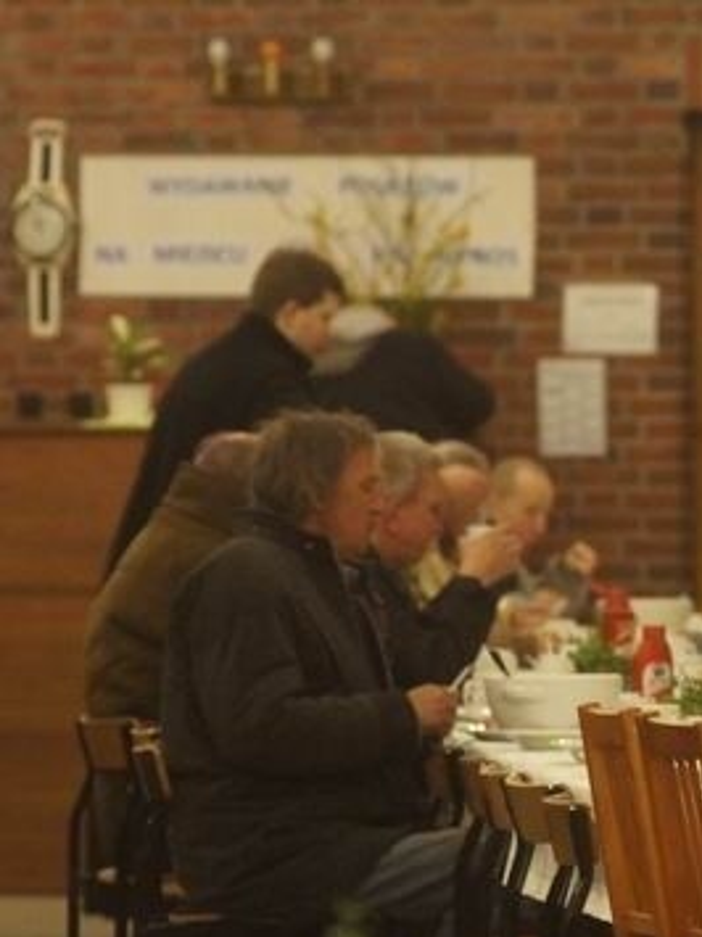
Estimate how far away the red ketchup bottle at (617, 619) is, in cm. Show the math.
Edges: (616, 584), (618, 647)
Actual size ≈ 15.6 cm
Size in the image = √((618 - 616)² + (647 - 584)²) = 63 px
Focal length ≈ 6500 px
Depth = focal length × actual size / size in the image = 6500 × 15.6 / 63 = 1609.5 cm
